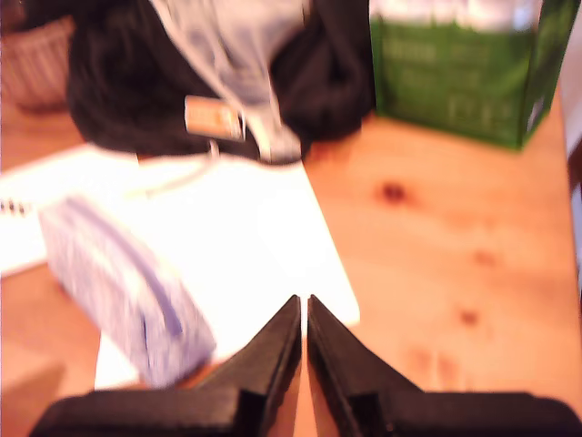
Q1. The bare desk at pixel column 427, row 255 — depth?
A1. Around 35.5 centimeters.

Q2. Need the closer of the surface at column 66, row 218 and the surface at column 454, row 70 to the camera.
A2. The surface at column 66, row 218.

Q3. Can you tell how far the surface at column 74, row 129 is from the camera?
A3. Somewhere near 62.8 centimeters.

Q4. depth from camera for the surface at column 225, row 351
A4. The surface at column 225, row 351 sits about 31.8 centimeters away.

